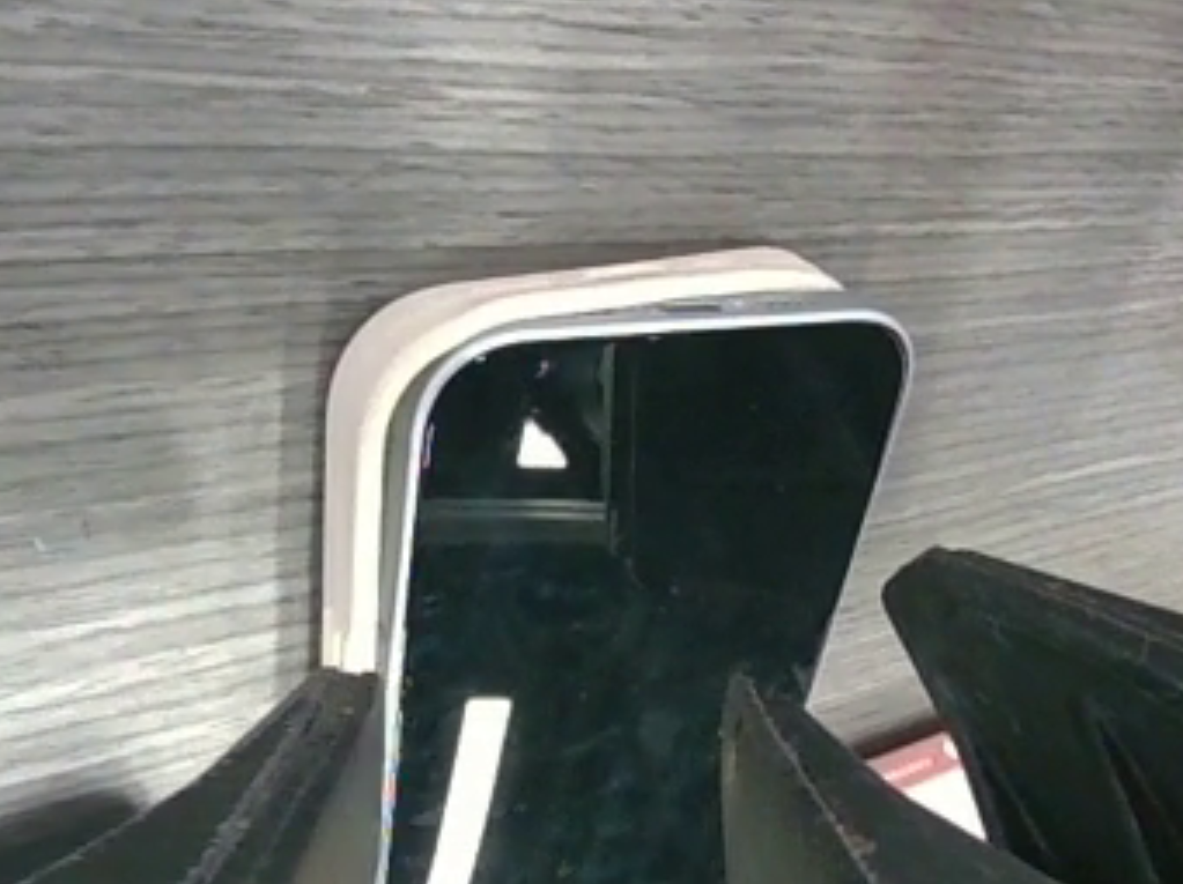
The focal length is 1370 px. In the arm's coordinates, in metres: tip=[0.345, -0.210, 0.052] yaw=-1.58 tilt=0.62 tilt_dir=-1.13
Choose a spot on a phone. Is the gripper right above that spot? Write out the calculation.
Phone: pixel (619, 462)
Where the gripper would land: (438, 579)
Gap right in the image ≈ 0.026 m
Gap up in the image ≈ 0.009 m
Image right, in the arm's axes = (cos(yaw), sin(yaw)) = (cos(-1.58), sin(-1.58)) = (-0.009, -1.000)
Image up, in the arm's axes = (-sin(yaw), cos(yaw)) = (1.000, -0.009)
Move = gap right × image right + gap up × image up = 0.026 × (-0.009, -1.000) + 0.009 × (1.000, -0.009) = (0.009, -0.026) m
Goal = tip + move = (0.345, -0.210) + (0.009, -0.026) = (0.354, -0.236) m
Length of the move = √(0.009² + (-0.026)²) = 0.028 m
Lined up (within 0.02 m)? 0.028 ≥ 0.02, so no
